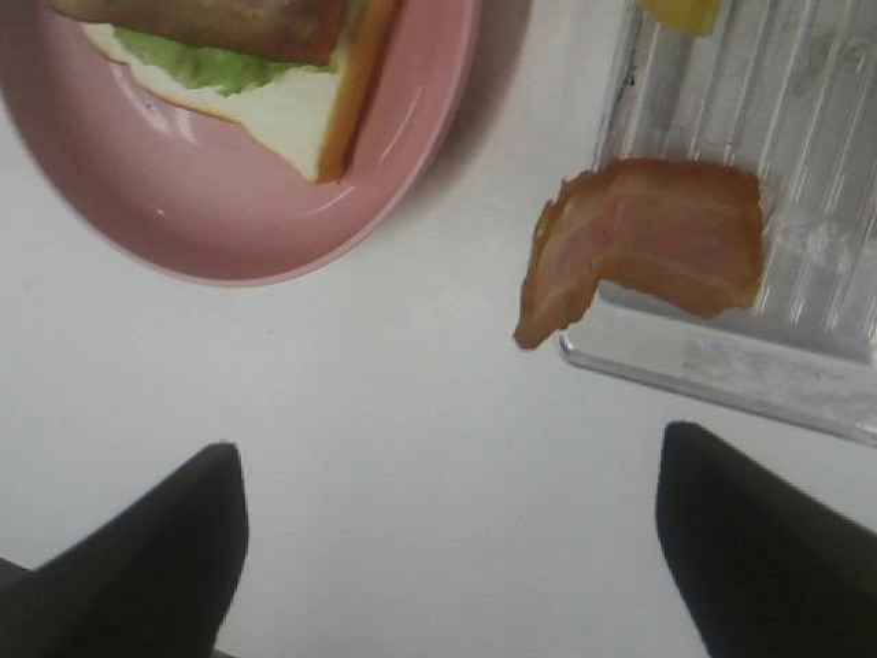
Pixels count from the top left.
Let me know if the bacon strip at (x=665, y=229) or the tray at (x=772, y=96) is nearer to the fingertips.
The bacon strip.
How much reach is still needed along the approach axis to get level with the crust at (x=366, y=48)? Use cm.
15.4 centimeters or so.
State the lateral offset of the crust at (x=366, y=48) with respect to the gripper tips. Use cm.
Roughly 2.2 centimeters to the left.
Where does the crust at (x=366, y=48) lie vertically with respect to the gripper's line of approach, according to the wrist camera? Use cm.
Move 7.0 centimeters up.
Fingertips to the plate at (x=171, y=181), what's the distance? Use cm.
The fingertips are 22.2 centimeters from the plate at (x=171, y=181).
